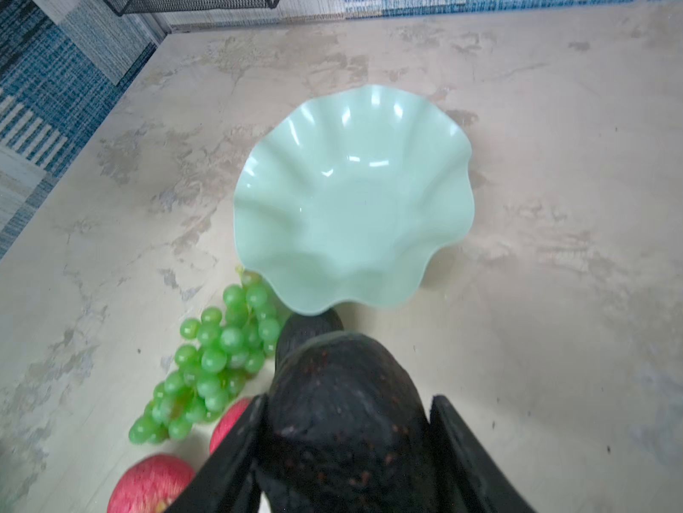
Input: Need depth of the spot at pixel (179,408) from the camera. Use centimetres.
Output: around 24.2 centimetres
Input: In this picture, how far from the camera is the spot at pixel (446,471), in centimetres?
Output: around 8.0 centimetres
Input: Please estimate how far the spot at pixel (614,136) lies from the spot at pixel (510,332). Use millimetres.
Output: around 221 millimetres
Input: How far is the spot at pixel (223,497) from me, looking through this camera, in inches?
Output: around 2.5 inches
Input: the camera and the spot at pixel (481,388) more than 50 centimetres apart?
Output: no
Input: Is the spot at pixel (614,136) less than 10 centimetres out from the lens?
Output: no
